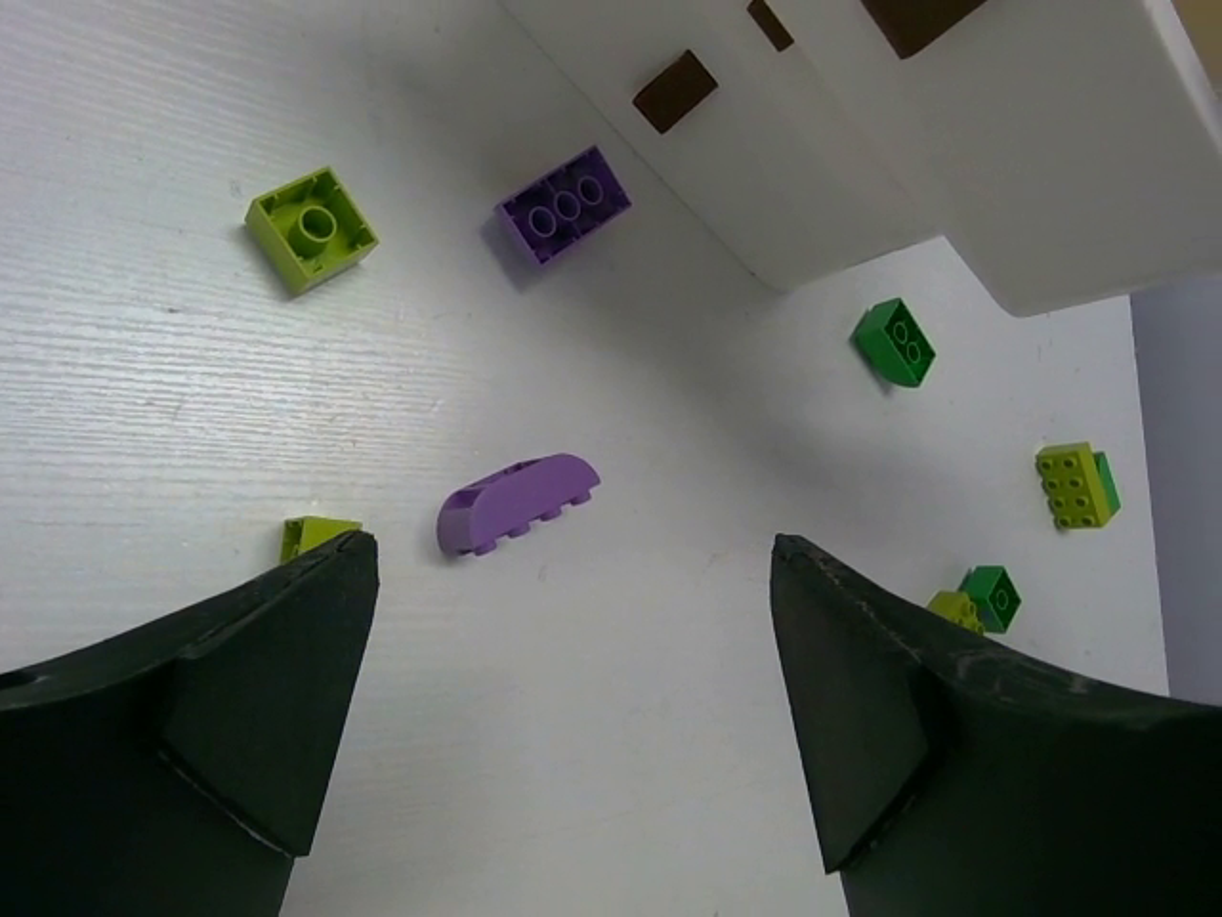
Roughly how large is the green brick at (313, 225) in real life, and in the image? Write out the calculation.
Physical span ~ 3.7 cm
Edges: (268, 255), (352, 200)
Apparent span = sqrt((352 - 268)**2 + (255 - 200)**2) = 100 px
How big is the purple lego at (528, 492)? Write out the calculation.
Physical span ~ 6.7 cm
Edges: (437, 540), (586, 463)
Apparent span = sqrt((586 - 437)**2 + (540 - 463)**2) = 168 px
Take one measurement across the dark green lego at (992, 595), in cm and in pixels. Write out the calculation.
Physical span ~ 4.1 cm
Edges: (975, 569), (1011, 623)
Apparent span = sqrt((1011 - 975)**2 + (623 - 569)**2) = 65 px
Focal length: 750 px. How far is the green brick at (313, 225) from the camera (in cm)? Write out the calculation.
Depth = focal length * physical span / apparent span = 750 * 3.7 / 100 = 27.8 cm
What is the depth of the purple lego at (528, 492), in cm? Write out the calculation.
Depth = focal length * physical span / apparent span = 750 * 6.7 / 168 = 29.9 cm
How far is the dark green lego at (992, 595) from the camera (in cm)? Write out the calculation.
Depth = focal length * physical span / apparent span = 750 * 4.1 / 65 = 47.3 cm
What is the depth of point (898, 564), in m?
0.47
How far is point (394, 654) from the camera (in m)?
0.29
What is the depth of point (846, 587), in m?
0.11
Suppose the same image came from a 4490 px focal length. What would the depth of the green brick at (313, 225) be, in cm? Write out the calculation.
Depth = focal length * physical span / apparent span = 4490 * 3.7 / 100 = 166.1 cm
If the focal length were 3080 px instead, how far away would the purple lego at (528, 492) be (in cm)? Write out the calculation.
Depth = focal length * physical span / apparent span = 3080 * 6.7 / 168 = 122.8 cm
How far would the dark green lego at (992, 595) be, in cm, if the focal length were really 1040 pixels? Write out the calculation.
Depth = focal length * physical span / apparent span = 1040 * 4.1 / 65 = 65.6 cm
